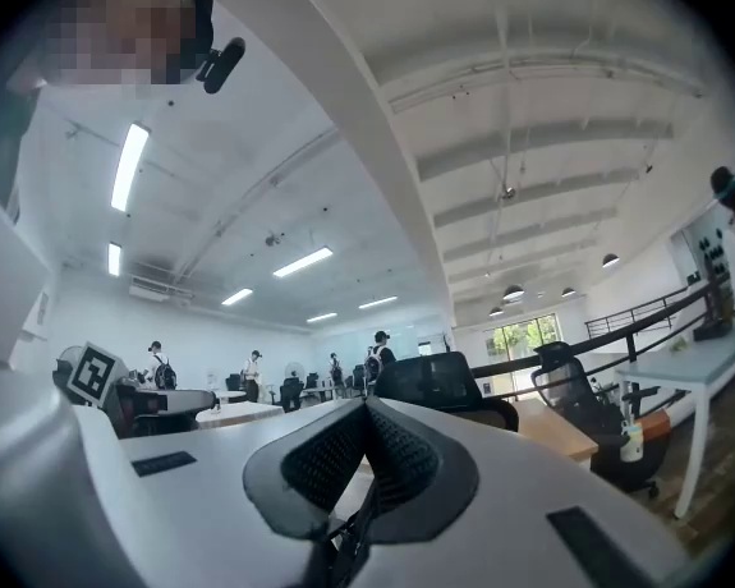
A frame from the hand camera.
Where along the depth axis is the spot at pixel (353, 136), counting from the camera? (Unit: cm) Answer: Roughly 79.7cm.
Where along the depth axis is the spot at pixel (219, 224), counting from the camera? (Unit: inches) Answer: 105.2in or so.
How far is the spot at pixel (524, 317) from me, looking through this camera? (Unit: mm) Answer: I'd say 5853mm.
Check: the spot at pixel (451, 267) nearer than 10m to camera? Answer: yes
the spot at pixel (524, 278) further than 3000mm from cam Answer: yes
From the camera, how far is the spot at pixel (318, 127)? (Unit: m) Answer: It's 1.738m away.
